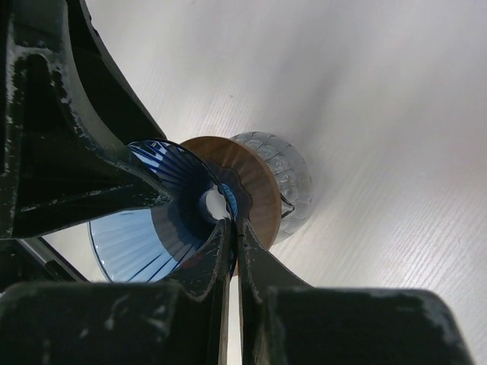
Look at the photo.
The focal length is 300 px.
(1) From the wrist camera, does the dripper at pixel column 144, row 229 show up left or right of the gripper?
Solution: Left.
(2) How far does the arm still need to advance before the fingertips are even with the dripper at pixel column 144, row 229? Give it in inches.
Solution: 1.1 in.
